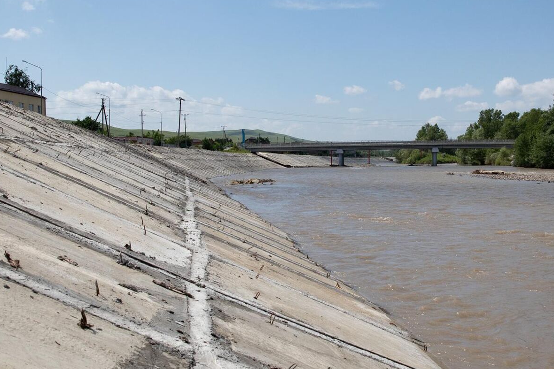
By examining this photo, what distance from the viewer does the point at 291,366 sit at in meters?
4.25

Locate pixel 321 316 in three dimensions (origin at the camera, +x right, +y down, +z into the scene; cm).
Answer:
(52, 155, 678)

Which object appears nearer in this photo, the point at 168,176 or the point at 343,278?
the point at 343,278

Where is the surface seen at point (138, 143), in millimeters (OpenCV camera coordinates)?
(-13643, -3965, 58742)

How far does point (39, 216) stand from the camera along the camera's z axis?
6580mm

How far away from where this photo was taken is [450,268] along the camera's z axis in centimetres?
1223

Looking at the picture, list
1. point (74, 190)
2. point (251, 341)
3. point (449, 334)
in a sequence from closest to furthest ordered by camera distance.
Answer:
point (251, 341), point (449, 334), point (74, 190)

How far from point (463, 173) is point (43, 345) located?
2866 inches

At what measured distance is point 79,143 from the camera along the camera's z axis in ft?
69.0

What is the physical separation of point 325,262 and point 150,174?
9863 millimetres

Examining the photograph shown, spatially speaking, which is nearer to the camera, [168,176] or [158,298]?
[158,298]

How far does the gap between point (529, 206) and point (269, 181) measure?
26.6 meters

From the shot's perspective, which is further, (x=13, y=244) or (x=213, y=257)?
(x=213, y=257)

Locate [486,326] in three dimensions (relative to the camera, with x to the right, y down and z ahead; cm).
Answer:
(307, 208, 834)

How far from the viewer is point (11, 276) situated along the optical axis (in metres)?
4.04

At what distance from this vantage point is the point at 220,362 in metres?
3.87

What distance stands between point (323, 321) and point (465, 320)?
315 cm

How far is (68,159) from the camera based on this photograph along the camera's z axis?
47.1ft

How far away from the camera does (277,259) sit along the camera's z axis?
1033 centimetres

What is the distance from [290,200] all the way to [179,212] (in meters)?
19.2

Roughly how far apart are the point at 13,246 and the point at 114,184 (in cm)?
897

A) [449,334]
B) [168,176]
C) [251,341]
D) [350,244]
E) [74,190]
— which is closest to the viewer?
[251,341]

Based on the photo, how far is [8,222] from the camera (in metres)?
5.57
